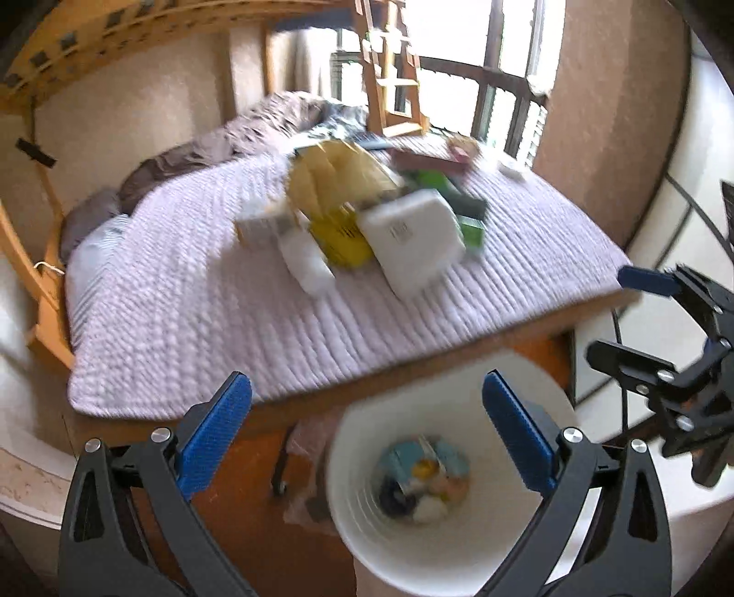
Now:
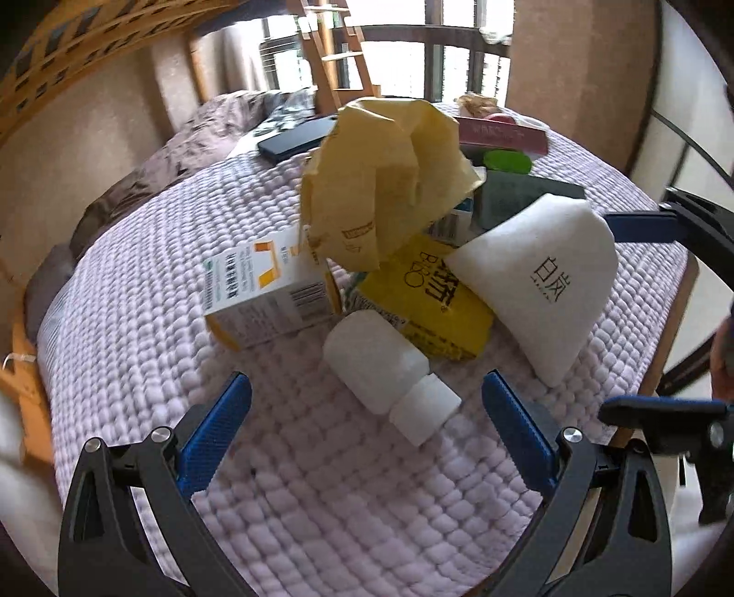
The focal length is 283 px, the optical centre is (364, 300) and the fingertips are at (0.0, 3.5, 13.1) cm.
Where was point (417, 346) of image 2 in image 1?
[327, 256]
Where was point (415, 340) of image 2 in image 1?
[325, 251]
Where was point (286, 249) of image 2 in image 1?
[283, 203]
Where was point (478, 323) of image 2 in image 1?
[361, 250]
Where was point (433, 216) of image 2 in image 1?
[351, 198]
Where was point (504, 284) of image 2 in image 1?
[375, 232]
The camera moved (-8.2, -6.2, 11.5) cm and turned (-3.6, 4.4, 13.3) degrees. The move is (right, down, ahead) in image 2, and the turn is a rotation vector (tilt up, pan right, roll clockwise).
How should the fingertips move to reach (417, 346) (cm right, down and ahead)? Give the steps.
In image 1: (327, 256)
Lens distortion: small
With the camera's turn undone = (327, 256) rotated by (3.6, -4.4, -13.3) degrees = (293, 250)
Shift in x = 293 - 417 = -124 px
Pixels from centre = 293 - 364 = -71 px
Depth = (focal length * move right - pixels from centre * move ahead) / shift = (283 * (-8.2) - (-71) * 11.5) / (-124) = (-2320.6 - (-816.5)) / (-124) = -1504.1 / (-124) = 12.1 cm
Right of the camera = (x - centre x) * depth / focal length = (417 - 364) * 12.1 / 283 = 2.3 cm
Down from the camera = (y - centre y) * depth / focal length = (346 - 300) * 12.1 / 283 = 2.0 cm
Offset = (right, down, depth) - fingertips = (2.3, 2.0, 12.1) - (0.0, 3.5, 13.1) = (2.3, -1.5, -1.0) cm
Would the fingertips close on that exact spot? maybe
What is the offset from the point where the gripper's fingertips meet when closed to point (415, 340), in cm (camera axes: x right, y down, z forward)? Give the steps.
In image 1: (325, 251)
Lens distortion: small
With the camera's turn undone = (325, 251) rotated by (3.6, -4.4, -13.3) degrees = (289, 245)
Shift in x = 289 - 415 = -126 px
Pixels from centre = 289 - 364 = -75 px
Depth = (focal length * move right - pixels from centre * move ahead) / shift = (283 * (-8.2) - (-75) * 11.5) / (-126) = (-2320.6 - (-862.5)) / (-126) = -1458.1 / (-126) = 11.6 cm
Right of the camera = (x - centre x) * depth / focal length = (415 - 364) * 11.6 / 283 = 2.1 cm
Down from the camera = (y - centre y) * depth / focal length = (340 - 300) * 11.6 / 283 = 1.6 cm
Offset = (right, down, depth) - fingertips = (2.1, 1.6, 11.6) - (0.0, 3.5, 13.1) = (2.1, -1.9, -1.5) cm
Would the fingertips close on that exact spot? no
